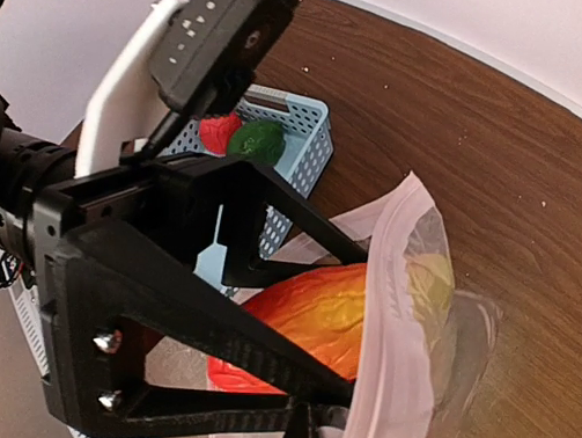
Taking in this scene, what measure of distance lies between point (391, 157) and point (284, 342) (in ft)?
1.438

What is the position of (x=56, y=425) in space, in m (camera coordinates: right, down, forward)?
(-0.364, 0.314, 0.471)

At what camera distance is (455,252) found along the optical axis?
16.62 inches

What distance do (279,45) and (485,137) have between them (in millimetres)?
386

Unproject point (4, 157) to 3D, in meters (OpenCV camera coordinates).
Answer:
(-0.126, -0.026, 0.139)

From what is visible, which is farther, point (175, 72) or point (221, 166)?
point (221, 166)

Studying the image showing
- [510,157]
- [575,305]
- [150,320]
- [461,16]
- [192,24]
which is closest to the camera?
[150,320]

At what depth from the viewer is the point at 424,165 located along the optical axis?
1.566 ft

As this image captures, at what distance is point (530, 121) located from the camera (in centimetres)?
45.7

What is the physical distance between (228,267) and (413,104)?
423 mm

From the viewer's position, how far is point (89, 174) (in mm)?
123

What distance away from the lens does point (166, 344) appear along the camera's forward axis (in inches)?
18.84

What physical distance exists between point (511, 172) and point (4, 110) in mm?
504

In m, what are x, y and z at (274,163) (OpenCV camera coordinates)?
(-0.022, -0.074, 0.526)

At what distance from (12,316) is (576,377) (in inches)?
33.87

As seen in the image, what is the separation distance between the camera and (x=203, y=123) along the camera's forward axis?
21.02 inches

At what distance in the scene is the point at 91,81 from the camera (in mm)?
768

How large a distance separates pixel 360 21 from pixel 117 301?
26.40 inches

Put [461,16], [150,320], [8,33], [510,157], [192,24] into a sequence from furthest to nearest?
[8,33] > [461,16] > [510,157] > [192,24] > [150,320]

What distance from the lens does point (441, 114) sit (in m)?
0.501

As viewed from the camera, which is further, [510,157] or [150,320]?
[510,157]

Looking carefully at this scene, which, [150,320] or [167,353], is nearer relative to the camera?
[150,320]

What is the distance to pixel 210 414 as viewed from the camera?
98mm
